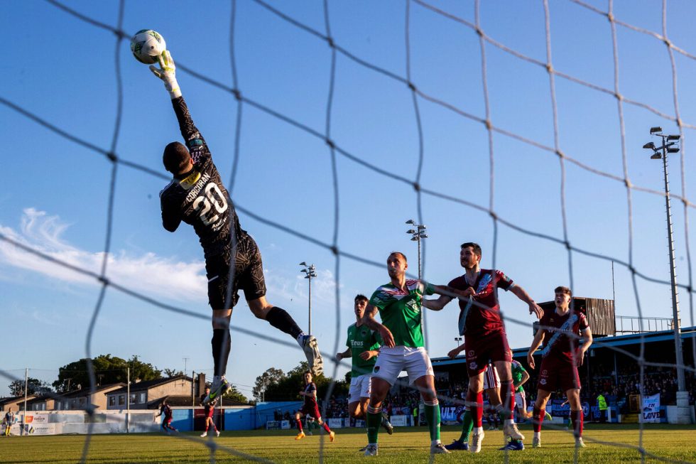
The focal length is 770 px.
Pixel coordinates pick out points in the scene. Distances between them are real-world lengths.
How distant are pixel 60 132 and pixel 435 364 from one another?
37.5m

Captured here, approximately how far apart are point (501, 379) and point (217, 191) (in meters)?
3.39

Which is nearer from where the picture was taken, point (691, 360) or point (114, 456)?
point (114, 456)

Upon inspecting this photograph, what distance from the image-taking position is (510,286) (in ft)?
24.1

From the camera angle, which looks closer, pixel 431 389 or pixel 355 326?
pixel 431 389

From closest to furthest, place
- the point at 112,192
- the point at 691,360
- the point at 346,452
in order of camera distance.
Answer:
the point at 112,192, the point at 346,452, the point at 691,360

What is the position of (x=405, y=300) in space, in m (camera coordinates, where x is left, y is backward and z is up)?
(-0.49, -6.60, -0.59)

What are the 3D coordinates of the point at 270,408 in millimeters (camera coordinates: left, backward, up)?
(5246, -52344, -12039)

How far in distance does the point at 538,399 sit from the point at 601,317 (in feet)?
96.7

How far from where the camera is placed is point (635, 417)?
24203 mm

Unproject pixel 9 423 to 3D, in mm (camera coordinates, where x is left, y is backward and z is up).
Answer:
(15749, -35781, -8924)

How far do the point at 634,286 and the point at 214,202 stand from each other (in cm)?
316

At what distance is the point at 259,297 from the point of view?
19.6 feet

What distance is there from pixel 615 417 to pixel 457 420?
5128 mm

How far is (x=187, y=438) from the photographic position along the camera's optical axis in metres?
3.37

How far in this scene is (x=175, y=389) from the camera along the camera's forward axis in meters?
72.9

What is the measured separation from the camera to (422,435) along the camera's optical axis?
13.1 m

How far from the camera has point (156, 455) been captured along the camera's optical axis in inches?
344

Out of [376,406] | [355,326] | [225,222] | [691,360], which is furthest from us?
[691,360]

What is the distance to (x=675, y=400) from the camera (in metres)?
25.8

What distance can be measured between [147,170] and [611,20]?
4.36 metres

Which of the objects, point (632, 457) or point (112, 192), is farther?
point (632, 457)

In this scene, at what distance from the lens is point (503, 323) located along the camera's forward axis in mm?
7277
